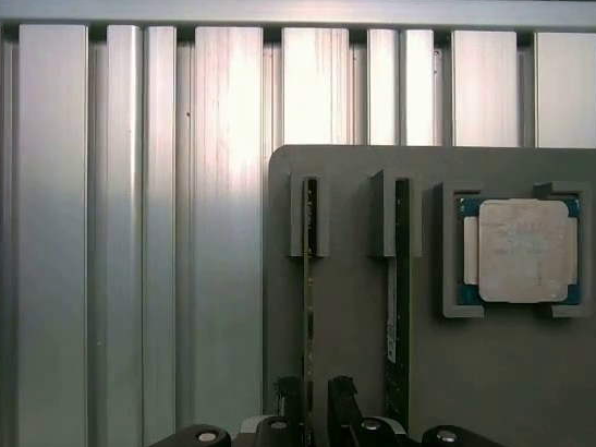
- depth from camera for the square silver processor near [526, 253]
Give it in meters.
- Depth: 0.178 m.
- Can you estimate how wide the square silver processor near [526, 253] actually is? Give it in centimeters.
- Close to 4.2 cm.
